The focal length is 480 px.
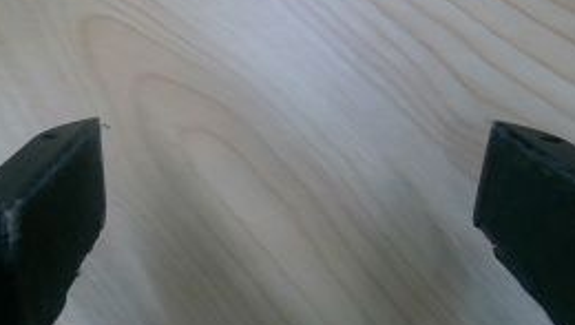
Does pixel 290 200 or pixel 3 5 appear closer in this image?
pixel 290 200

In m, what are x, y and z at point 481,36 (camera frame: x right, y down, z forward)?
(0.054, -0.035, 0.137)

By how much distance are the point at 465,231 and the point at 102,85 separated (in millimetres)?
103

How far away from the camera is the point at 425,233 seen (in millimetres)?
119

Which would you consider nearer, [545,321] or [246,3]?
[545,321]

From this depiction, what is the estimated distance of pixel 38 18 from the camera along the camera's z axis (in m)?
0.14

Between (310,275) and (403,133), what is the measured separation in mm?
43

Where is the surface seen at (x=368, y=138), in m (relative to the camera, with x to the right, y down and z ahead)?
(0.021, -0.007, 0.127)

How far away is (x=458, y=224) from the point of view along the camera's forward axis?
120 mm

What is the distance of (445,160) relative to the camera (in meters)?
0.12

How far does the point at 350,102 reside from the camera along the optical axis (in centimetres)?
13.1

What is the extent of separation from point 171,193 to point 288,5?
2.57 inches

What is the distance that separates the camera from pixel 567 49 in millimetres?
135

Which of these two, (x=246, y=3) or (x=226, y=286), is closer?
(x=226, y=286)

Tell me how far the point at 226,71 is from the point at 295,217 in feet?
0.15

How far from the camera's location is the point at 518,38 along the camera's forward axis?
0.447 feet

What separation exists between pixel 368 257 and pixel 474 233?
2.6 cm

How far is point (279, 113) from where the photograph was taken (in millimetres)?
130

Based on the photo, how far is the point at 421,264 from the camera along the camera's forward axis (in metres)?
0.12

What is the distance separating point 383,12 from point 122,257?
99mm

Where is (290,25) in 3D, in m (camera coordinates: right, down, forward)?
(0.001, -0.040, 0.139)
